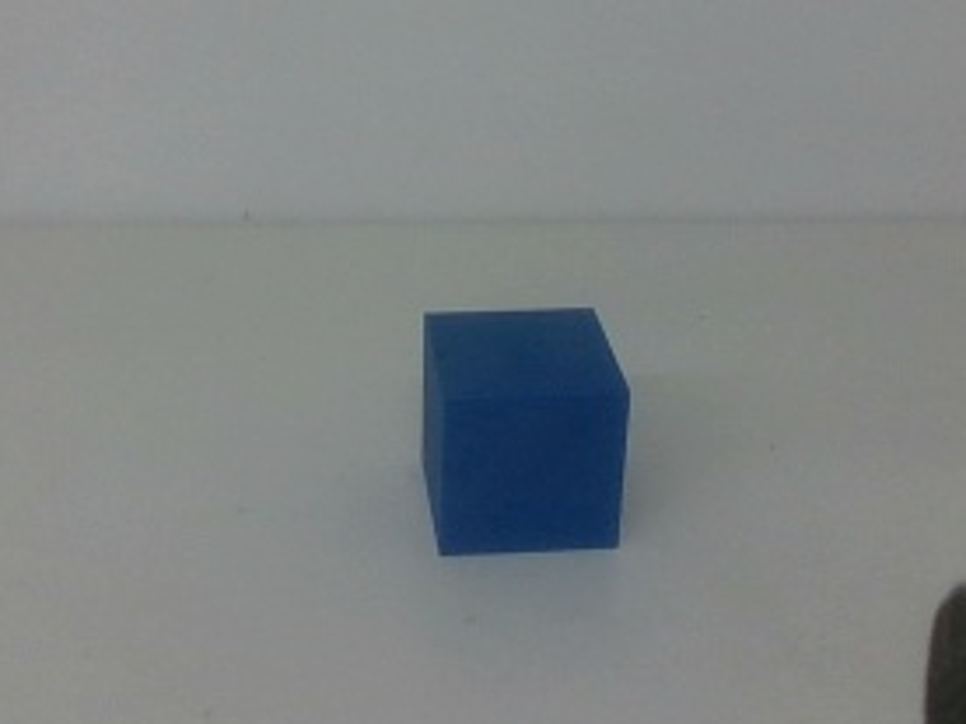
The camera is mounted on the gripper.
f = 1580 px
- Is the blue cube at x=519, y=428's width bigger than 30 millimetres? Answer yes or no.
- Yes
- Along the viewing direction, how far away is the blue cube at x=519, y=428? Roughly is fine. Write numbers in words.
- Four hundred fifteen millimetres
